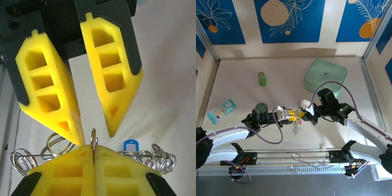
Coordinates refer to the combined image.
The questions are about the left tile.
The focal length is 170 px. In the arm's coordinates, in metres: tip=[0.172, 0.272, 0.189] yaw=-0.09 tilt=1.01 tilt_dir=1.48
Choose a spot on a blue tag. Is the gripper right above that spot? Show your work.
Blue tag: at (130, 146)
Spot straight below the gripper: (93, 178)
Gap right in the picture: about 0.058 m
Gap up in the picture: about 0.046 m
Picture right, in the arm's axes = (cos(yaw), sin(yaw)) = (cos(-0.09), sin(-0.09)) = (0.996, -0.090)
Picture up, in the arm's axes = (-sin(yaw), cos(yaw)) = (0.090, 0.996)
Move = gap right * picture right + gap up * picture up = 0.058 * (0.996, -0.090) + 0.046 * (0.090, 0.996) = (0.062, 0.041) m
Goal = tip + move = (0.172, 0.272) + (0.062, 0.041) = (0.234, 0.313) m
Distance to move = sqrt(0.062^2 + 0.041^2) = 0.074 m
Lined up (within 0.02 m)? 0.074 >= 0.02, so no
